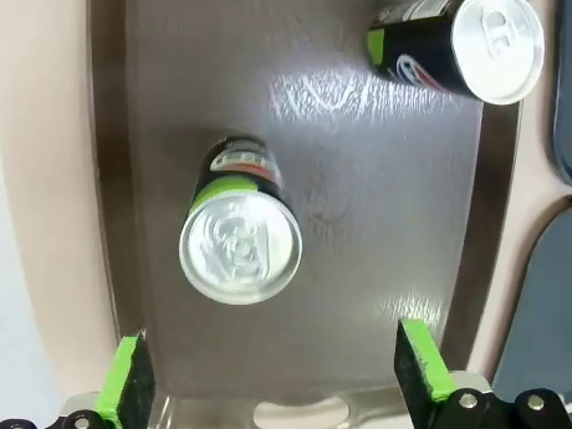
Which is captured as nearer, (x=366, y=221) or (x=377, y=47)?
(x=377, y=47)

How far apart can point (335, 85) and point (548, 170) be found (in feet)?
0.662

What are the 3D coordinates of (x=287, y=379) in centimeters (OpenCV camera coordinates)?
(0.2, 14.2, 36.9)

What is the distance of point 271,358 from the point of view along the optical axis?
0.357 meters

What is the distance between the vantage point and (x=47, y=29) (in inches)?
9.57

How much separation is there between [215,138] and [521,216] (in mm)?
257

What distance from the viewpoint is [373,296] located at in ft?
1.139

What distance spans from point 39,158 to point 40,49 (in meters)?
0.075

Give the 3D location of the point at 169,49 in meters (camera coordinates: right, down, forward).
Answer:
(-0.072, -0.103, 0.260)

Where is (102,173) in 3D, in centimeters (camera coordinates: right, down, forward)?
(-11.4, -2.6, 26.3)

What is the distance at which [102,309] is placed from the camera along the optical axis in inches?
12.69

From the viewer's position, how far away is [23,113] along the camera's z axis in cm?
26.0

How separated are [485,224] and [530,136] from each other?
8.1 centimetres

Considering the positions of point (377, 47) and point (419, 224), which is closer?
point (377, 47)

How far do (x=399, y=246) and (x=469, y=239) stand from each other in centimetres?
5.9

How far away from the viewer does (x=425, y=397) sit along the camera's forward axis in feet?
0.347

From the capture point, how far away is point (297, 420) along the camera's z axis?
37.7 centimetres

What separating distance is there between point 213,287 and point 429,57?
143 mm

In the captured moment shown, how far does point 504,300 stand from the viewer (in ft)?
1.232

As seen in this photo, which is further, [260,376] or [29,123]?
[260,376]

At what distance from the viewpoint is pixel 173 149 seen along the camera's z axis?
11.17 inches
